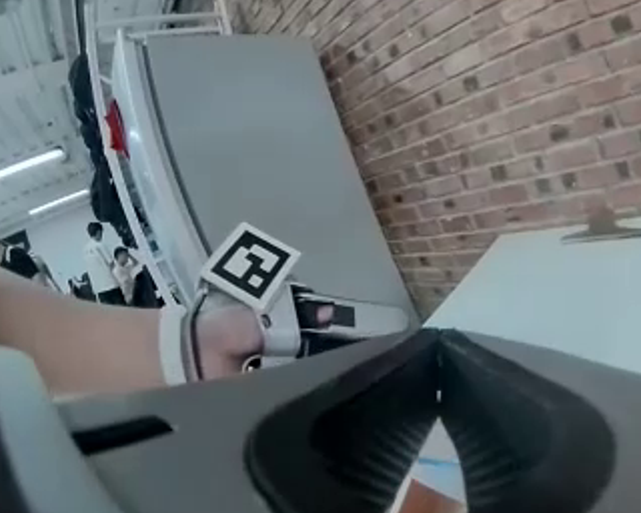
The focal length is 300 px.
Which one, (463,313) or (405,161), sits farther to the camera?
(405,161)

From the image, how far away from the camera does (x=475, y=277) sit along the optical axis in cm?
60.1

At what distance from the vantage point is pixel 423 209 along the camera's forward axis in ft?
2.919

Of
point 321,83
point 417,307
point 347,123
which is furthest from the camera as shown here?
point 417,307

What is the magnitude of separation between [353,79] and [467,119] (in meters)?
0.427

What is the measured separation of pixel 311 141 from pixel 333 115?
131 mm

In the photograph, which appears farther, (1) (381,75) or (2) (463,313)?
(1) (381,75)

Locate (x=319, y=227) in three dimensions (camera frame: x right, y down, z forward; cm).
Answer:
(-0.4, -7.9, 86.3)

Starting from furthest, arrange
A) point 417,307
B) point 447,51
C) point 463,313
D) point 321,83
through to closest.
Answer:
point 417,307 → point 321,83 → point 447,51 → point 463,313

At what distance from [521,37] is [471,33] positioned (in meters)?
0.126

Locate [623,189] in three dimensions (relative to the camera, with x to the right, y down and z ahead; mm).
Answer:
(612, -108, 404)

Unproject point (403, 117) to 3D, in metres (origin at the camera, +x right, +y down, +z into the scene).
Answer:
(0.220, -0.395, 0.782)

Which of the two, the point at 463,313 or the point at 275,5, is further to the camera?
the point at 275,5

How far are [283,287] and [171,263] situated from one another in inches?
32.48

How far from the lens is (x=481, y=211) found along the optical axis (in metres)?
0.725

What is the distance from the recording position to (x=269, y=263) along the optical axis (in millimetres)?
287

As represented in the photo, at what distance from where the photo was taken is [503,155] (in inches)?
23.53

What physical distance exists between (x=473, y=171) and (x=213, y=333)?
27.18 inches

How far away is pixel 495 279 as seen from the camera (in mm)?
551

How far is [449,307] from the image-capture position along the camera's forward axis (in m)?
0.556

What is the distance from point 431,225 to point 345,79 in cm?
56.0

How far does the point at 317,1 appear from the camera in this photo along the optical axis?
83.1 centimetres

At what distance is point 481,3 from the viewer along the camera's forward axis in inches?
17.67
